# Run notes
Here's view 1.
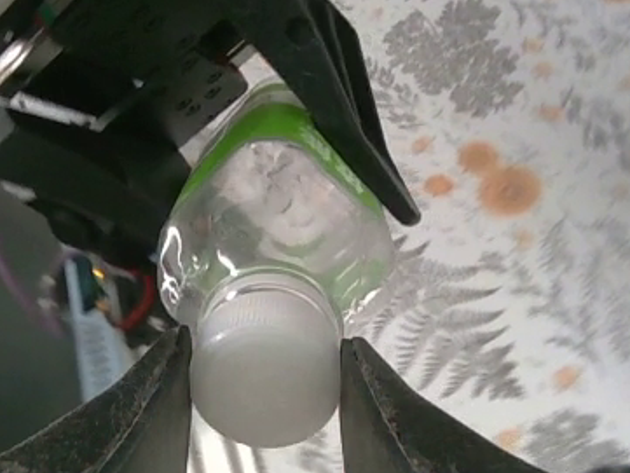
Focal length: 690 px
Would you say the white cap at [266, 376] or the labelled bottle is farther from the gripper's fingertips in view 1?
labelled bottle
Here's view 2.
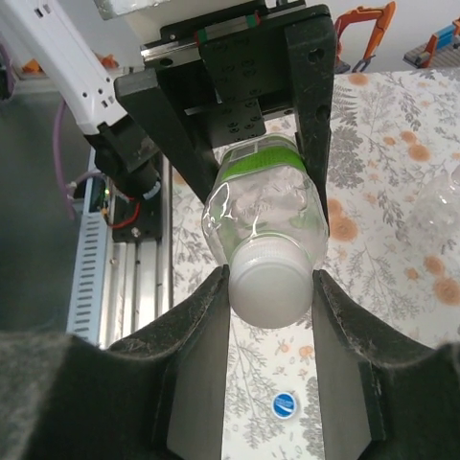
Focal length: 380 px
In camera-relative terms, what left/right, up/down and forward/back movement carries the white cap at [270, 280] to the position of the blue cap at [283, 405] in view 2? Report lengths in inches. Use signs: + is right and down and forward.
0.3, 7.3, 11.7
